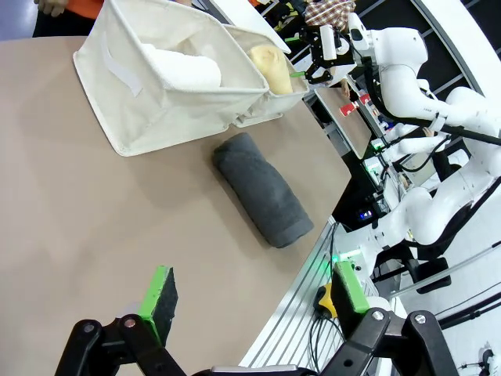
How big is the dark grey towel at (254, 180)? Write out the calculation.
Real size ≈ 20.4 cm
Endpoints: (228, 140), (295, 240)
Size in the image = √((295 − 228)² + (240 − 140)²) = 120 px
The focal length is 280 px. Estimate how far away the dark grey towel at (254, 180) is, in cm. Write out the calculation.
Depth = focal length × real size / size in the image = 280 × 20.4 / 120 = 47.6 cm
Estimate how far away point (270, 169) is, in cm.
48.6
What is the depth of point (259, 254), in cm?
48.1
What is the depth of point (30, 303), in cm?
20.2
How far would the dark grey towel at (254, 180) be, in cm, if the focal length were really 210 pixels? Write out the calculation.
Depth = focal length × real size / size in the image = 210 × 20.4 / 120 = 35.7 cm
